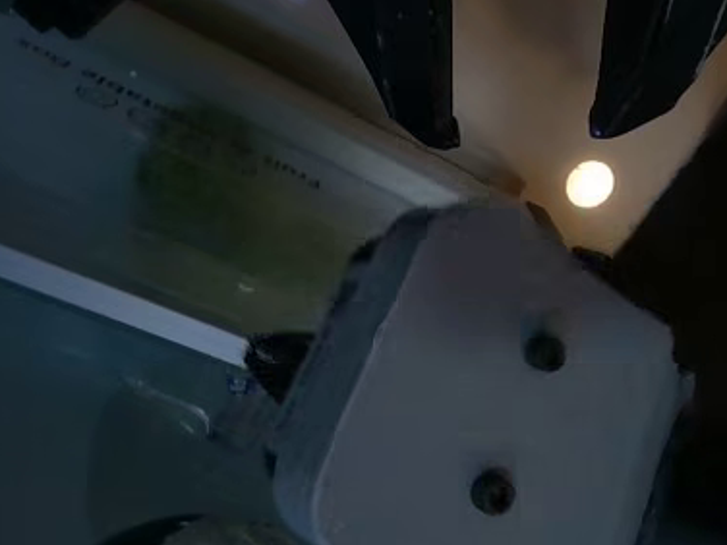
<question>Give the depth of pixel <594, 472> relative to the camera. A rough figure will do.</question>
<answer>112mm</answer>
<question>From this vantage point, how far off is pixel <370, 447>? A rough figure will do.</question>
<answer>98mm</answer>
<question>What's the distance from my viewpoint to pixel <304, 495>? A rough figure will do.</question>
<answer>96mm</answer>
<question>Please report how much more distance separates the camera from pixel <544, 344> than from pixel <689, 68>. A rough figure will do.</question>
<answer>22mm</answer>
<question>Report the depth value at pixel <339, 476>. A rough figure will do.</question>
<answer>96mm</answer>
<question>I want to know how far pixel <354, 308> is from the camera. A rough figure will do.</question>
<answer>101mm</answer>
